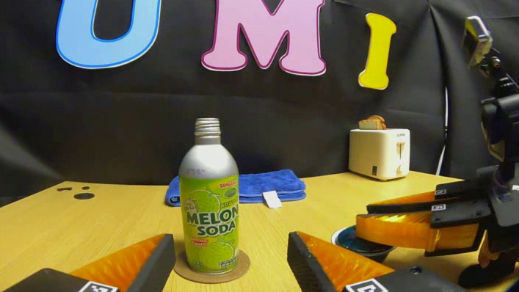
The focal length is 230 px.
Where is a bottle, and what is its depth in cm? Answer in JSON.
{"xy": [208, 173], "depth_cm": 21.4}
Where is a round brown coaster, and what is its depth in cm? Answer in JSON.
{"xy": [202, 277], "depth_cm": 21.8}
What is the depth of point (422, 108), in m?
0.590
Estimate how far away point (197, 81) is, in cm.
56.5
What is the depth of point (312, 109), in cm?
64.5
